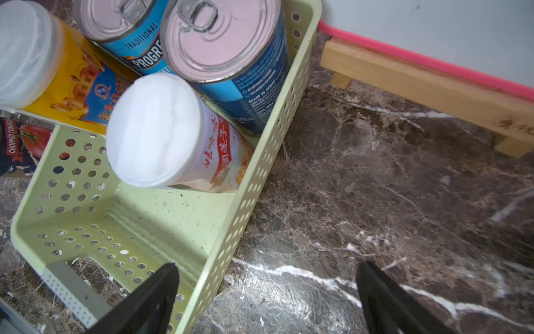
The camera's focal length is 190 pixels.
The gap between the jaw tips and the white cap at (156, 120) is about 10cm.
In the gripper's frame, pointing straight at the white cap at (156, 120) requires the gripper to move up.
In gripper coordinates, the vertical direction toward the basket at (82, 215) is down.
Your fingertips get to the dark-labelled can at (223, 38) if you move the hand 3cm left, 10cm up and 8cm forward.
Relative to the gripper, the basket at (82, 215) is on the left.
